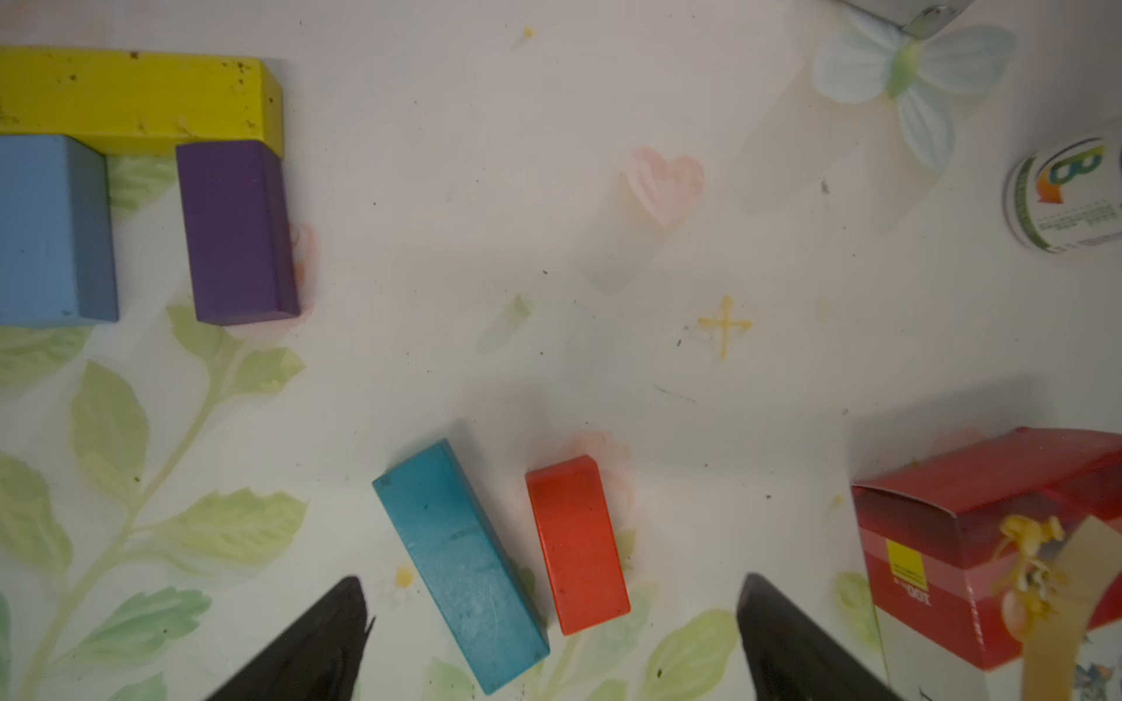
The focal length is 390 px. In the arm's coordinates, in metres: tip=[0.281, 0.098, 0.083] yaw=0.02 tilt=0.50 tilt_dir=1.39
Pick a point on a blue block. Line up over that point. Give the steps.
Blue block: pixel (426, 495)
Spot straight below the gripper: (536, 504)
Offset right in the picture ≈ -0.042 m
Offset up in the picture ≈ 0.005 m
Picture right, in the arm's axes = (cos(yaw), sin(yaw)) = (cos(0.02), sin(0.02)) = (1.000, 0.020)
Picture up, in the arm's axes = (-sin(yaw), cos(yaw)) = (-0.020, 1.000)
Move = offset right · picture right + offset up · picture up = -0.042 · (1.000, 0.020) + 0.005 · (-0.020, 1.000) = (-0.042, 0.004) m
Target = tip + move = (0.281, 0.098) + (-0.042, 0.004) = (0.239, 0.102) m
Distance to move = √((-0.042)² + 0.004²) = 0.042 m
Lined up already (within 0.02 m)? 0.042 ≥ 0.02, so no
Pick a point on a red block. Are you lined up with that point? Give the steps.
Red block: pixel (567, 490)
Spot straight below the gripper: (536, 504)
Offset right in the picture ≈ 0.013 m
Offset up in the picture ≈ 0.005 m
Picture right, in the arm's axes = (cos(yaw), sin(yaw)) = (cos(0.02), sin(0.02)) = (1.000, 0.020)
Picture up, in the arm's axes = (-sin(yaw), cos(yaw)) = (-0.020, 1.000)
Move = offset right · picture right + offset up · picture up = 0.013 · (1.000, 0.020) + 0.005 · (-0.020, 1.000) = (0.013, 0.005) m
Target = tip + move = (0.281, 0.098) + (0.013, 0.005) = (0.294, 0.103) m
Distance to move = √(0.013² + 0.005²) = 0.014 m
Lined up (within 0.02 m)? 0.014 < 0.02, so yes
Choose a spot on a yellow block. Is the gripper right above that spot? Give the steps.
Yellow block: pixel (138, 103)
Spot straight below the gripper: (536, 504)
Offset right in the picture ≈ -0.143 m
Offset up in the picture ≈ 0.138 m
Picture right, in the arm's axes = (cos(yaw), sin(yaw)) = (cos(0.02), sin(0.02)) = (1.000, 0.020)
Picture up, in the arm's axes = (-sin(yaw), cos(yaw)) = (-0.020, 1.000)
Move = offset right · picture right + offset up · picture up = -0.143 · (1.000, 0.020) + 0.138 · (-0.020, 1.000) = (-0.146, 0.135) m
Target = tip + move = (0.281, 0.098) + (-0.146, 0.135) = (0.135, 0.233) m
Distance to move = √((-0.146)² + 0.135²) = 0.199 m
Lined up (within 0.02 m)? 0.199 ≥ 0.02, so no
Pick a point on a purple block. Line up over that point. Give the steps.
Purple block: pixel (231, 186)
Spot straight below the gripper: (536, 504)
Offset right in the picture ≈ -0.112 m
Offset up in the picture ≈ 0.112 m
Picture right, in the arm's axes = (cos(yaw), sin(yaw)) = (cos(0.02), sin(0.02)) = (1.000, 0.020)
Picture up, in the arm's axes = (-sin(yaw), cos(yaw)) = (-0.020, 1.000)
Move = offset right · picture right + offset up · picture up = -0.112 · (1.000, 0.020) + 0.112 · (-0.020, 1.000) = (-0.114, 0.110) m
Target = tip + move = (0.281, 0.098) + (-0.114, 0.110) = (0.167, 0.208) m
Distance to move = √((-0.114)² + 0.110²) = 0.158 m
Lined up already (within 0.02 m)? 0.158 ≥ 0.02, so no
